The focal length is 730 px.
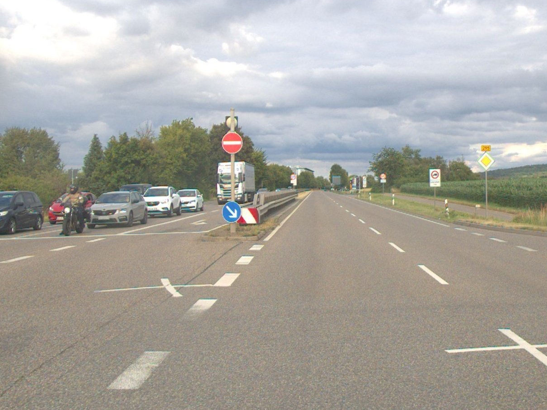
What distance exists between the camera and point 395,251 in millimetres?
17937

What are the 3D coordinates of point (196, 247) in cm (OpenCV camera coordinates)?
(-196, 103, 1904)

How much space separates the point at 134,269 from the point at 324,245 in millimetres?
6726

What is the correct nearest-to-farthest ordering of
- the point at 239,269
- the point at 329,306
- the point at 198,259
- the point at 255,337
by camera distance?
1. the point at 255,337
2. the point at 329,306
3. the point at 239,269
4. the point at 198,259

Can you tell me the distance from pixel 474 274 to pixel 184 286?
538 cm

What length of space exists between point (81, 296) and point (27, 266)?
17.4ft

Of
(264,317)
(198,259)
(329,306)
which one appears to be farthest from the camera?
(198,259)

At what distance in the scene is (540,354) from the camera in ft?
22.3

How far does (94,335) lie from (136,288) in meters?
3.61

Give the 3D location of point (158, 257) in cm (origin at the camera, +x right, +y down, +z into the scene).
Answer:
(-256, 112, 1666)

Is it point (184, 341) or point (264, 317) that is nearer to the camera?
point (184, 341)

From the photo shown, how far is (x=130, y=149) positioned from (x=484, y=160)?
45240mm

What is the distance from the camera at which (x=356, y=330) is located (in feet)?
26.3

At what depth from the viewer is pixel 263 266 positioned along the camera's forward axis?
1433 centimetres

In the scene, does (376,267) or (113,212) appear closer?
(376,267)

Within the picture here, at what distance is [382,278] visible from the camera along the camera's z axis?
12583 mm

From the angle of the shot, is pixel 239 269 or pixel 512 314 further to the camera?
pixel 239 269

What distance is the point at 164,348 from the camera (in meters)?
7.24

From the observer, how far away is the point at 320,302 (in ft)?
32.8

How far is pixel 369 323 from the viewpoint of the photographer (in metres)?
8.49

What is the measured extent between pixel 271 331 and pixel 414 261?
317 inches

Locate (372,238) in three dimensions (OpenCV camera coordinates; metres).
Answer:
(3.05, 0.99, 22.31)

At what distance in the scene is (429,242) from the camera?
2108 centimetres
